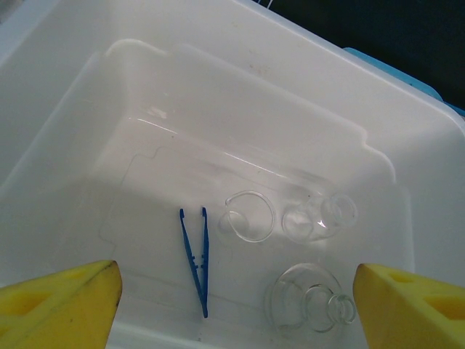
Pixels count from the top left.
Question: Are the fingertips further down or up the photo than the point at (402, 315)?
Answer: up

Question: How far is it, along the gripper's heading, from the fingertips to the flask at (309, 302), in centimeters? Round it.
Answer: 15 centimeters

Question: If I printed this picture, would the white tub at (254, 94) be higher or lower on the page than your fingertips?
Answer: higher

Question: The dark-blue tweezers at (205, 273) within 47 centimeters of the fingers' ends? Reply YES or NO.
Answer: YES

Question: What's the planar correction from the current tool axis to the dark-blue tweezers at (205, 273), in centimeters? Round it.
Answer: 3 centimeters to the left, 15 centimeters down

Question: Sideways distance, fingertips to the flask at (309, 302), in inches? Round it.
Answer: 3 inches to the right

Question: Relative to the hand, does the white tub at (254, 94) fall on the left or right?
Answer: right

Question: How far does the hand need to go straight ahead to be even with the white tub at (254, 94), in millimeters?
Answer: 203 millimeters

